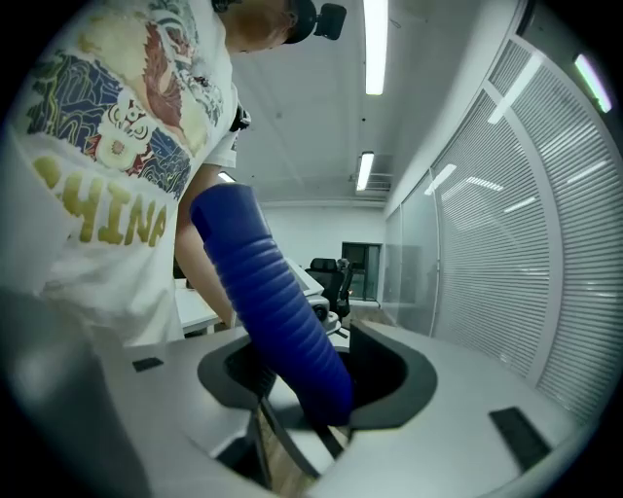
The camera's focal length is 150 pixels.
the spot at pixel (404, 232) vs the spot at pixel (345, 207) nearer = spot at pixel (404, 232)
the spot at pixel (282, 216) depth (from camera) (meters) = 5.06
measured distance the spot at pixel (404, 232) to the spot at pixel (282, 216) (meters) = 3.87
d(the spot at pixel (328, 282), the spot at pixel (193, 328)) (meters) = 1.55
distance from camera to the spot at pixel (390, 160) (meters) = 3.25
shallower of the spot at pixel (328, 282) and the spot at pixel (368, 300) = spot at pixel (328, 282)
